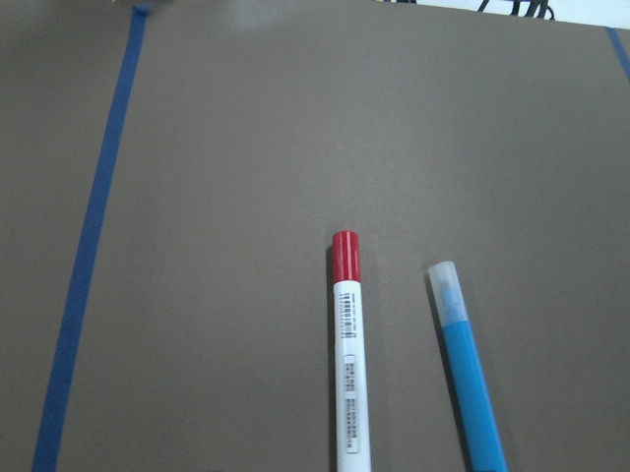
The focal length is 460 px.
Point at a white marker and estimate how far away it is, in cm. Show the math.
Location: (350, 381)
Endpoints: (336, 352), (365, 351)
Size in pixels = √((365 − 336)² + (352 − 351)²) = 29 px
Physical size ≈ 1.5 cm
Depth = focal length × physical size / size in pixels = 460 × 1.5 / 29 = 23.8 cm
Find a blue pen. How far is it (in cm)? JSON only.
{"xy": [484, 447], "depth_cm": 22.9}
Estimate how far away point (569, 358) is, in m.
0.279
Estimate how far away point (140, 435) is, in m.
0.224
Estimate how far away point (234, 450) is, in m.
0.227
